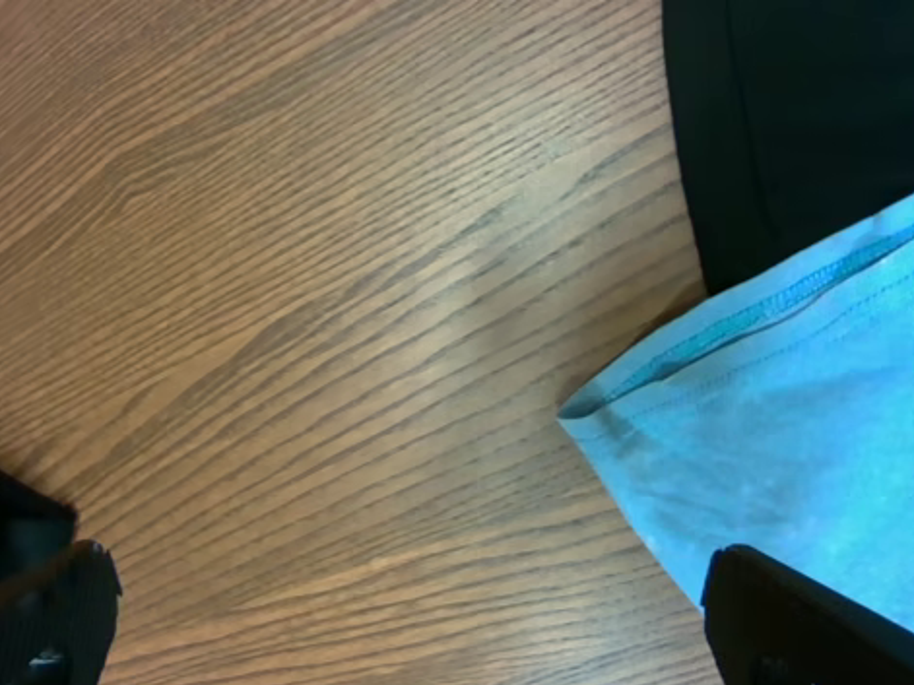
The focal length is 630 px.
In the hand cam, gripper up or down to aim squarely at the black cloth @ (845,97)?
Up in the wrist-cam view.
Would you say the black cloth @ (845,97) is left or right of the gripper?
right
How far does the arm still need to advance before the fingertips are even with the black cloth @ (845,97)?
Something like 15 centimetres.
